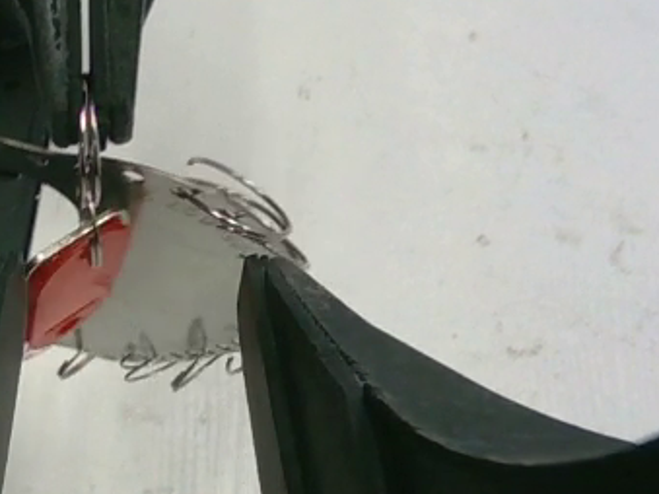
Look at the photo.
Check which of the surface at (277, 415) and the surface at (380, 273) is farther from the camera. Format: JSON
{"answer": "surface at (380, 273)"}
Give me the range from the camera to the surface at (381, 117). Measure in cm. Format: JSON
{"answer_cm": 49.8}
What distance is the surface at (277, 341) from the camera at? Measure in cm. Format: JSON
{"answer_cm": 12.1}
